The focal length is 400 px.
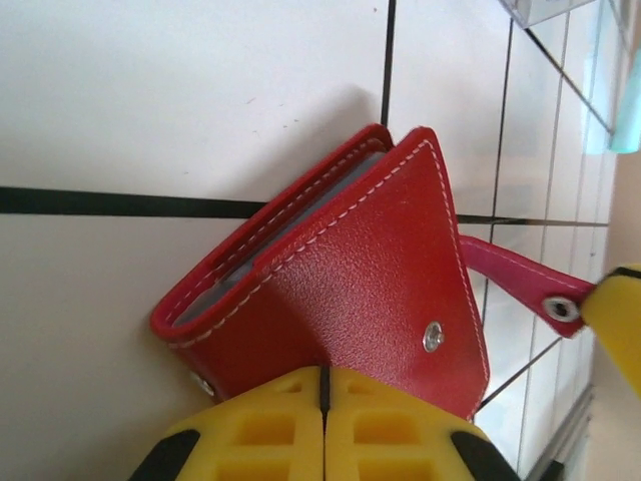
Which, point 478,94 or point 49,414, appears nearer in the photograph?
point 49,414

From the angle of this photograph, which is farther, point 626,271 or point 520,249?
point 520,249

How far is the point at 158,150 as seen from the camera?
0.237 ft

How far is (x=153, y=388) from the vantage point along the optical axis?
77 mm

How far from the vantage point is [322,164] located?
0.095 metres

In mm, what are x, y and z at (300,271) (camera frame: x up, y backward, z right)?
(-6, -80, -4)

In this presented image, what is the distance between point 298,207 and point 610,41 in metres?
0.429

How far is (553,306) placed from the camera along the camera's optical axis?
0.124 meters

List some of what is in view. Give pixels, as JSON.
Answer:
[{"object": "snap strap", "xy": [507, 274]}]

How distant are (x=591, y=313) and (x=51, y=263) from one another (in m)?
0.132

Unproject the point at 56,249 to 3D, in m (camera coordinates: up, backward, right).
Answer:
(-0.001, -0.062, -0.042)

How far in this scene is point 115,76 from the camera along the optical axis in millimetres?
66

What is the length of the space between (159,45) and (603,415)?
0.659 meters

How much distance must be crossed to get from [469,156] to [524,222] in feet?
0.302

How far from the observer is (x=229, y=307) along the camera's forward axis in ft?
0.236

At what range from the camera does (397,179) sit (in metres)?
0.091

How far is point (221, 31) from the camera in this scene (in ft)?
0.259
